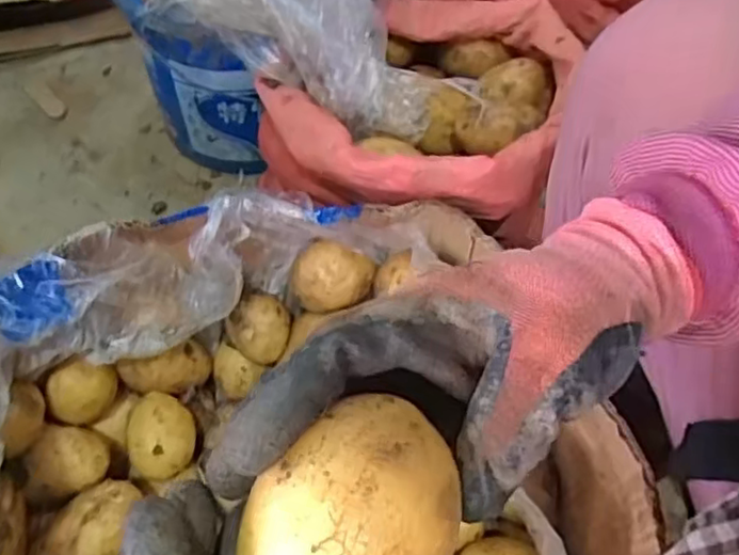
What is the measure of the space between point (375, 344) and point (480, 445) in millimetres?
48

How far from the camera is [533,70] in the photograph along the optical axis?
68.0 cm

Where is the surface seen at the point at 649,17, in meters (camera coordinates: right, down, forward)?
(0.159, -0.148, 0.409)

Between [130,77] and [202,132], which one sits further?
[130,77]

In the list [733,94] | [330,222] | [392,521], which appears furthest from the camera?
[330,222]

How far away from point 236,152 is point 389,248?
1.065 feet

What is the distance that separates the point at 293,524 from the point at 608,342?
12.1cm

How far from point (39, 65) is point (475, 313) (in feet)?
3.06

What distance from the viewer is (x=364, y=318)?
0.24 metres

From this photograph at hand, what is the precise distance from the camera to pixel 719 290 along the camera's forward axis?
0.963 feet

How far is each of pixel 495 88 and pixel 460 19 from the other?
90 millimetres

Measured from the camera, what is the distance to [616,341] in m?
0.25

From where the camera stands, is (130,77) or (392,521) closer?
(392,521)

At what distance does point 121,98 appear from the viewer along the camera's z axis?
0.94 metres

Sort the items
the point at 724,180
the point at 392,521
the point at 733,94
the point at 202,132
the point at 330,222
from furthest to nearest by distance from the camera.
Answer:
the point at 202,132 > the point at 330,222 > the point at 733,94 > the point at 724,180 > the point at 392,521

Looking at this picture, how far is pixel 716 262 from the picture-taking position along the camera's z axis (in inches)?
11.16

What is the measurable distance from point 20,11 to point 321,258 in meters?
0.69

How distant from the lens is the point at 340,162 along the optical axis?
58.0 centimetres

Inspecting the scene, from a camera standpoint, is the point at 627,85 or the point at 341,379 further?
the point at 627,85

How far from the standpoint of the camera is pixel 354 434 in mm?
226

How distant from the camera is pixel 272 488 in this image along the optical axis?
222 millimetres

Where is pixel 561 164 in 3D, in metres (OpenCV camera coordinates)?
(0.123, -0.072, 0.459)

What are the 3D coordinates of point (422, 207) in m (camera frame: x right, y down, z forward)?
(0.041, -0.054, 0.545)
